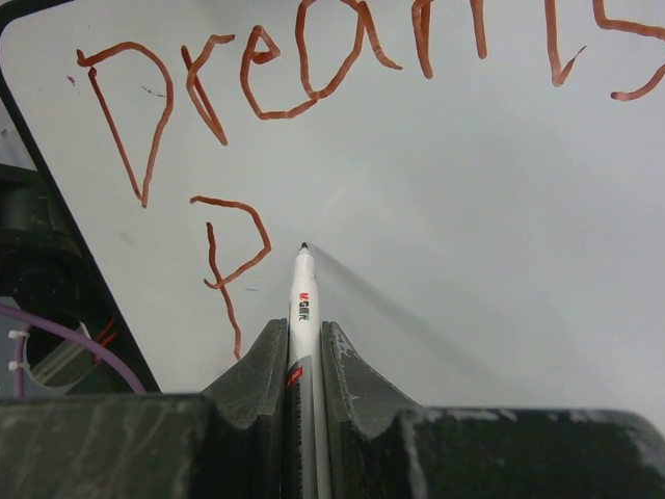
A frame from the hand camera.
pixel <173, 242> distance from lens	218 millimeters
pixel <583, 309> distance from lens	184 millimeters
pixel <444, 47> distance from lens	156 millimeters
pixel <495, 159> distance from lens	167 millimeters
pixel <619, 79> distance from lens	148 millimeters
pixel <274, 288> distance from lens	216 millimeters
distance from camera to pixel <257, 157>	188 millimeters
